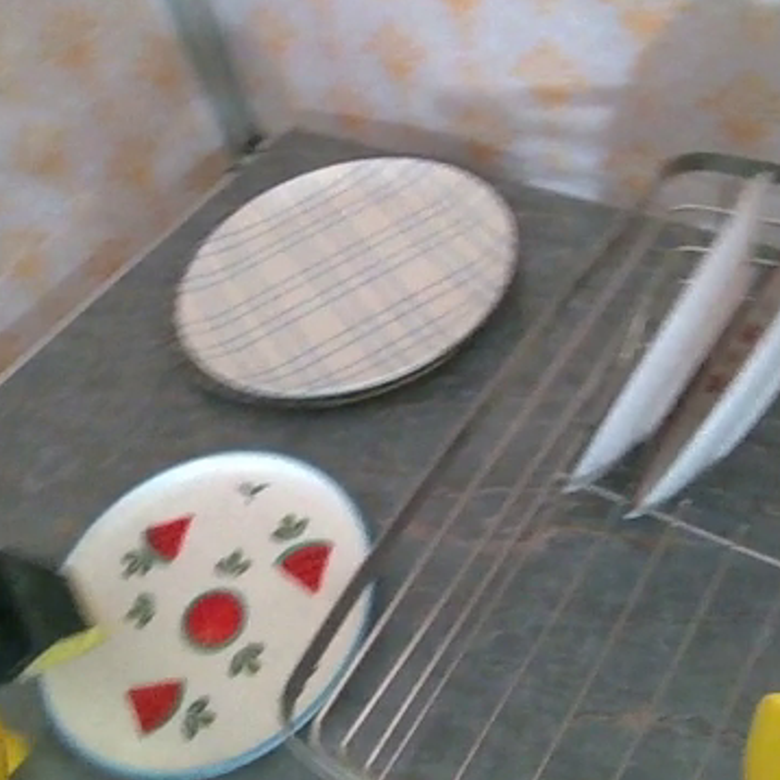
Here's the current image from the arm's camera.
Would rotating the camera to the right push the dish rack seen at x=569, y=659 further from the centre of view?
no

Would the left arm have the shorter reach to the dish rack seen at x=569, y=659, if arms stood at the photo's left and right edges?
no

